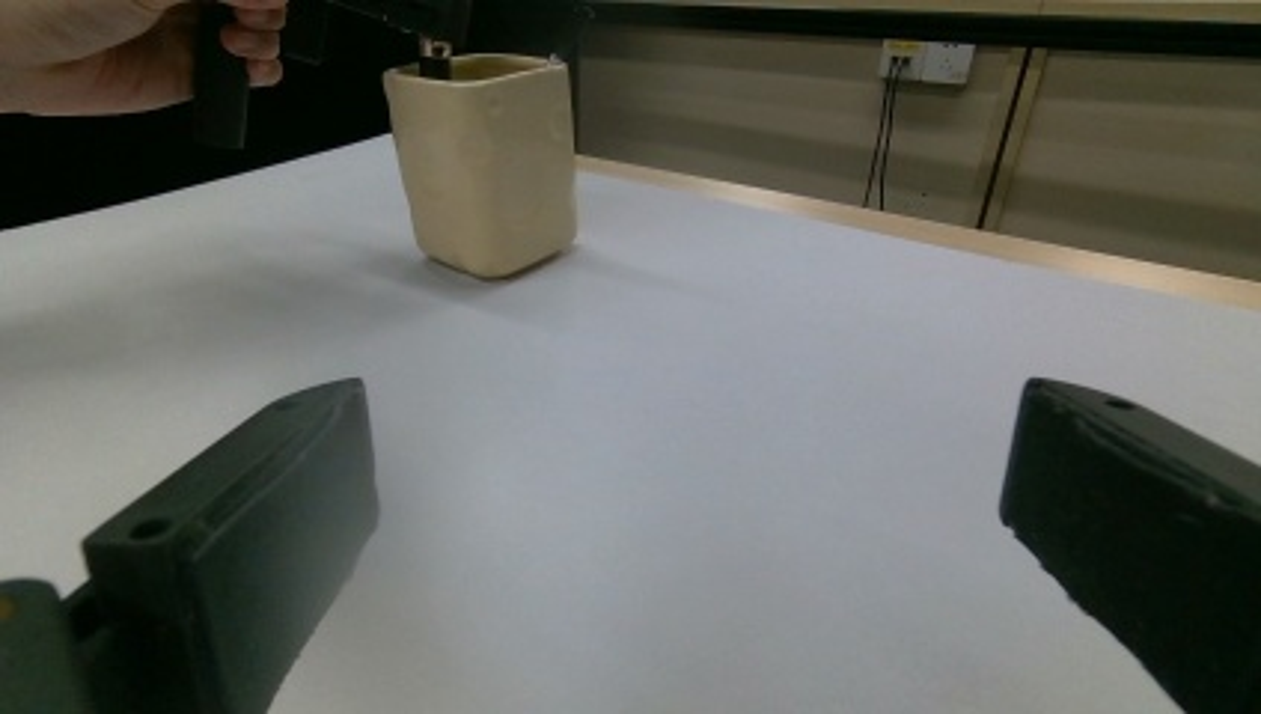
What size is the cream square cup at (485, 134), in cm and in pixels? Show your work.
True size ≈ 13.6 cm
Edges: (471, 55), (511, 274)
Size in pixels = √((511 - 471)² + (274 - 55)²) = 223 px
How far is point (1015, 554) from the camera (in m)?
0.200
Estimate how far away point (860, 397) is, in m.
0.271
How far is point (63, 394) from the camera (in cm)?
28.8
